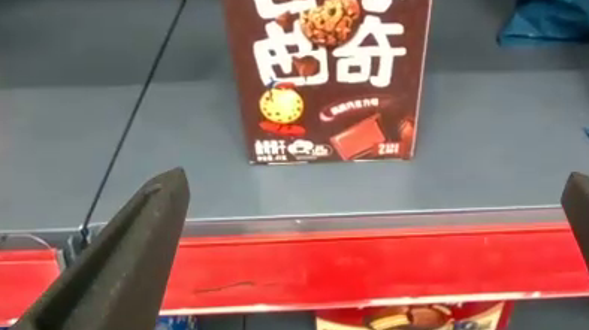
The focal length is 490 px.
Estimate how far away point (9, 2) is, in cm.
43.7
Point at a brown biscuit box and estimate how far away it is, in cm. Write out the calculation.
Pixel: (323, 37)
Edges: (230, 48), (424, 48)
Size in pixels = 424 - 230 = 194 px
True size ≈ 9.6 cm
Distance from the camera = focal length × true size / size in pixels = 490 × 9.6 / 194 = 24.2 cm
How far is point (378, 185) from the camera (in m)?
0.27
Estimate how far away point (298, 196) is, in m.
0.26
